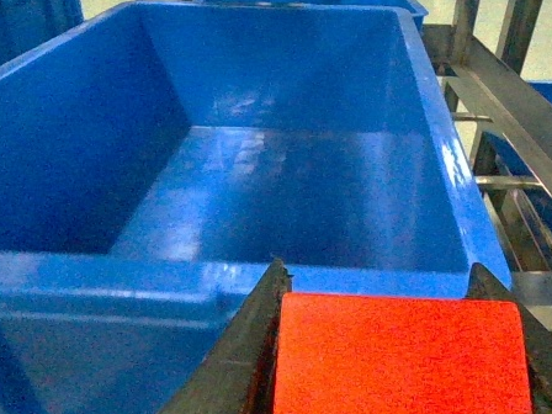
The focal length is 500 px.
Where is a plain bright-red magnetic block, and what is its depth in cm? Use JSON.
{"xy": [380, 373], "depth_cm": 6.6}
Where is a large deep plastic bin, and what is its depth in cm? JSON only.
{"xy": [122, 176], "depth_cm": 55.8}
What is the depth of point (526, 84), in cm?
77.0
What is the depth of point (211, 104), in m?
0.677
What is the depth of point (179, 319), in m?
0.188
